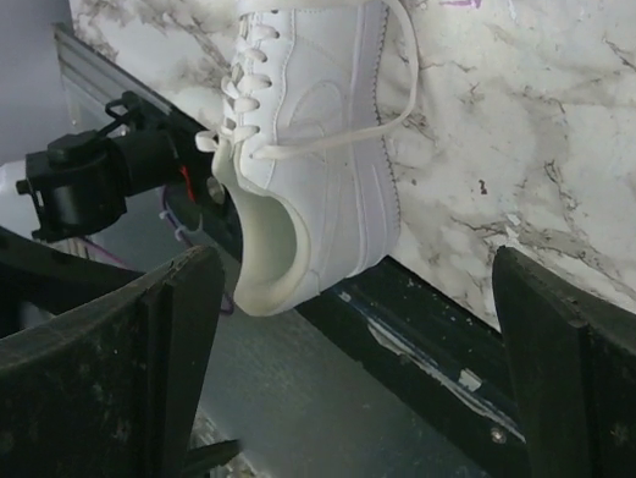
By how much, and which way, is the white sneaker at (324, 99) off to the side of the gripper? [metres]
Something like 0.023 metres to the left.
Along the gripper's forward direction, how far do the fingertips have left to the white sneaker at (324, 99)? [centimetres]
The white sneaker at (324, 99) is 15.0 centimetres ahead.
